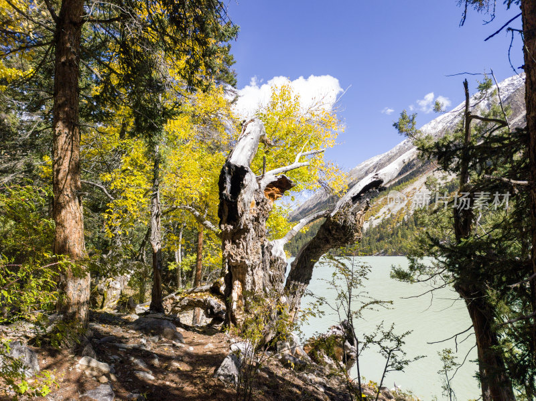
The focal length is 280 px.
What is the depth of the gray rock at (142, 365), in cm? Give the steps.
Opposite edges: (131, 359), (152, 373)
Physical size: about 32.5 cm
Size in pixels = sqrt((152 - 131)^2 + (373 - 359)^2) = 25 px
Distance = focal length * physical size / size in pixels = 280 * 32.5 / 25 = 364.0 cm
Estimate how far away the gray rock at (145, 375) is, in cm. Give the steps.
Opposite edges: (134, 373), (154, 377)
Physical size: about 25.0 cm
Size in pixels = sqrt((154 - 134)^2 + (377 - 373)^2) = 20 px
Distance = focal length * physical size / size in pixels = 280 * 25.0 / 20 = 350.0 cm
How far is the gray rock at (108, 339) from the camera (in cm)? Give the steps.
Opposite edges: (97, 340), (116, 338)
Physical size: about 28.5 cm
Size in pixels = sqrt((116 - 97)^2 + (340 - 338)^2) = 19 px
Distance = focal length * physical size / size in pixels = 280 * 28.5 / 19 = 420.0 cm
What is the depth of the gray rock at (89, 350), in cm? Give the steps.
Opposite edges: (89, 342), (89, 356)
Physical size: about 16.2 cm
Size in pixels = 356 - 342 = 14 px
Distance = focal length * physical size / size in pixels = 280 * 16.2 / 14 = 324.0 cm
